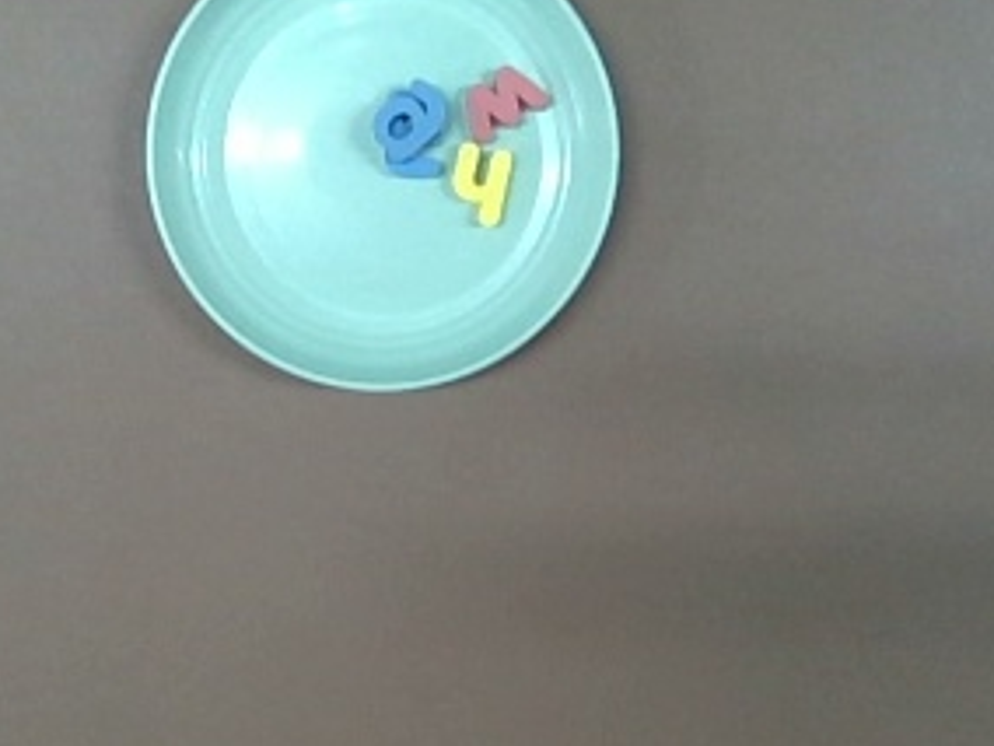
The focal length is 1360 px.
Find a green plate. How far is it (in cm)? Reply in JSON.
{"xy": [358, 274], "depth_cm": 59.7}
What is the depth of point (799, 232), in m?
0.600
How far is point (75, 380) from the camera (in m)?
0.611
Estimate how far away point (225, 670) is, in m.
0.629
